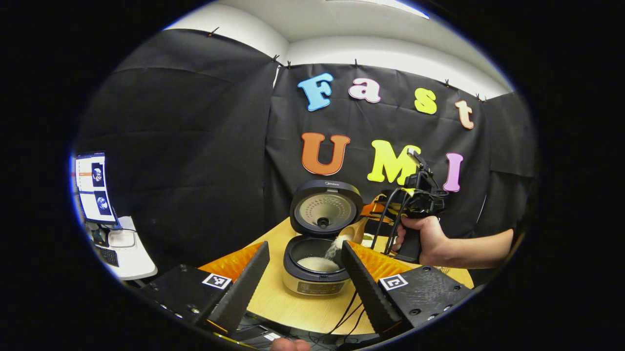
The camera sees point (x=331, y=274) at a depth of 32.0 cm.
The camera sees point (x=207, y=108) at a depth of 59.9 cm.
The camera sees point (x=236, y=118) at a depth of 76.8 cm.
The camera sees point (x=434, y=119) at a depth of 73.9 cm.
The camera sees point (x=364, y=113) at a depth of 88.1 cm.
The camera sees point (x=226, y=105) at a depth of 68.8 cm.
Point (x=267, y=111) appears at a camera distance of 94.6 cm.
